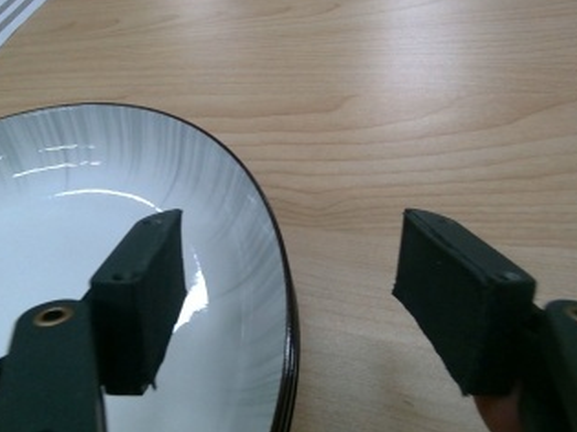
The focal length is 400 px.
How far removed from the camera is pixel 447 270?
8.1cm

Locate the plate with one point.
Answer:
(10, 249)

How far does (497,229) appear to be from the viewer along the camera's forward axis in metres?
0.156

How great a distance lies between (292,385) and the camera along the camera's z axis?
9.5 cm

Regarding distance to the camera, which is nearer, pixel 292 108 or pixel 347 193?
pixel 347 193

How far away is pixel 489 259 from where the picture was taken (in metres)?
0.076

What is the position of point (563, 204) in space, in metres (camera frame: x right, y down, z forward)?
(0.104, -0.005, 0.159)

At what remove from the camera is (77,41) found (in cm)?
28.7

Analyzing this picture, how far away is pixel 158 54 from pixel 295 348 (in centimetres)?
23.2

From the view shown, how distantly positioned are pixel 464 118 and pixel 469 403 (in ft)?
0.415

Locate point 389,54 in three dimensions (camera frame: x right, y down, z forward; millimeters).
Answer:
(56, -91, 228)

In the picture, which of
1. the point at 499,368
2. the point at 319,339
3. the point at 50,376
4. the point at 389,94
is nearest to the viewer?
the point at 50,376

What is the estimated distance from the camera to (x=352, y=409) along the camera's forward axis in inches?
4.91

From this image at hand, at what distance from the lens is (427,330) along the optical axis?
0.292 feet

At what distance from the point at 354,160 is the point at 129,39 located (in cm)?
20.0

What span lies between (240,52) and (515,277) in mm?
222

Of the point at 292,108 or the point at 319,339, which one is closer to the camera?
the point at 319,339

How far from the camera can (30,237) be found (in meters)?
0.158
